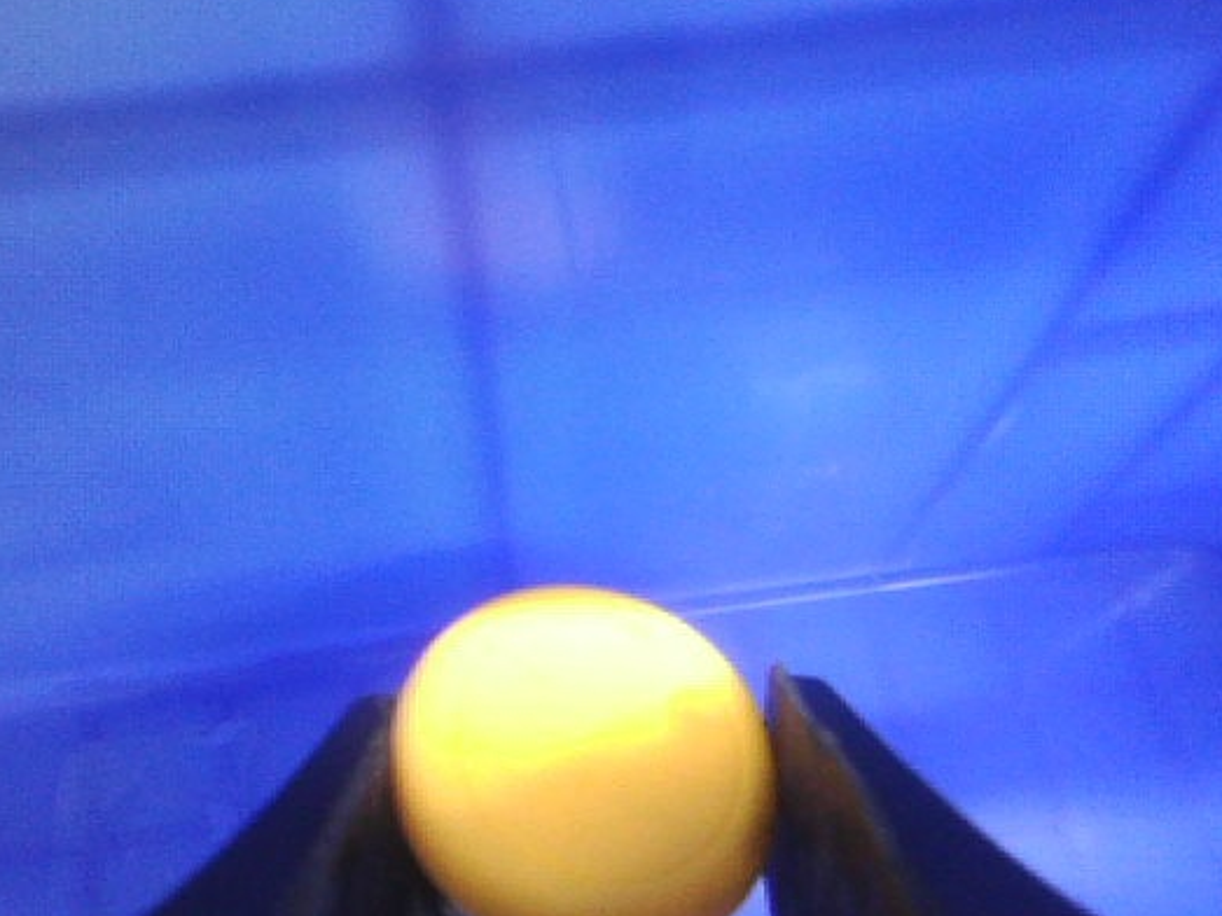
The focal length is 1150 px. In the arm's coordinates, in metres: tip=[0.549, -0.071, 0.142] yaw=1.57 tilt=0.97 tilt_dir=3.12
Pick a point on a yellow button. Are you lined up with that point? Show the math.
Yellow button: at (582, 755)
Going straight down, the gripper lands at: (597, 777)
Gap right in the image ~ -0.002 m
Gap up in the image ~ -0.001 m
Image right, in the arm's axes = (cos(yaw), sin(yaw)) = (cos(1.57), sin(1.57)) = (0.001, 1.000)
Image up, in the arm's axes = (-sin(yaw), cos(yaw)) = (-1.000, 0.001)
Move = gap right * image right + gap up * image up = -0.002 * (0.001, 1.000) + (-0.001) * (-1.000, 0.001) = (0.001, -0.002) m
Goal = tip + move = (0.549, -0.071) + (0.001, -0.002) = (0.550, -0.073) m
Distance to move = sqrt(0.001**2 + (-0.002)**2) = 0.002 m
Lined up (within 0.02 m)? 0.002 < 0.02, so yes
